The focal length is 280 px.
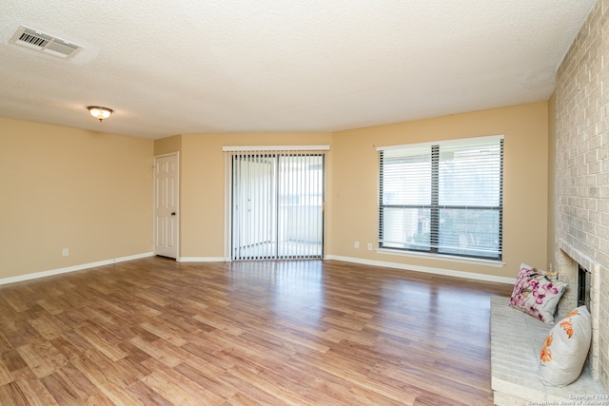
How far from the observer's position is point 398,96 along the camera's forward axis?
138 inches

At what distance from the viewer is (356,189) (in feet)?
17.4

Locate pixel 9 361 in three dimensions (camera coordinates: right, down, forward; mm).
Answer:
(-2306, 1240, 2193)

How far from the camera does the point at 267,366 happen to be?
213cm

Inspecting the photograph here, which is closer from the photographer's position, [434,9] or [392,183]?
[434,9]

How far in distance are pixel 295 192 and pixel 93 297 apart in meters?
3.49

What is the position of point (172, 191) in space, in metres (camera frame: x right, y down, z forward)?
(-2.73, -0.24, 5.82)

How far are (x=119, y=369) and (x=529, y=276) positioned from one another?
3.80 meters

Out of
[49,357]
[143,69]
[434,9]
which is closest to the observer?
[434,9]

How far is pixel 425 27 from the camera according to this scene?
2.07 meters

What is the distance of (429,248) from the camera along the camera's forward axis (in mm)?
4641

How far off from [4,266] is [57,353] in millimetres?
3169

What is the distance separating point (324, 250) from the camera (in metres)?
5.60

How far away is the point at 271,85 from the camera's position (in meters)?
3.15

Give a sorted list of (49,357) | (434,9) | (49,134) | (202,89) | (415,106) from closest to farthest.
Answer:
(434,9)
(49,357)
(202,89)
(415,106)
(49,134)

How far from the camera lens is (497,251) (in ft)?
13.3

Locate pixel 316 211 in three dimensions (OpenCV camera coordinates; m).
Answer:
(0.24, 0.17, 5.57)

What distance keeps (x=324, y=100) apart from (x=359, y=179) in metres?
1.99

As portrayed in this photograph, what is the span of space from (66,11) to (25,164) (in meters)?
3.88

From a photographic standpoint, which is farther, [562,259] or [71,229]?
[71,229]

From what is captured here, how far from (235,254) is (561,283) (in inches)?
190

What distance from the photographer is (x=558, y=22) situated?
79.8 inches
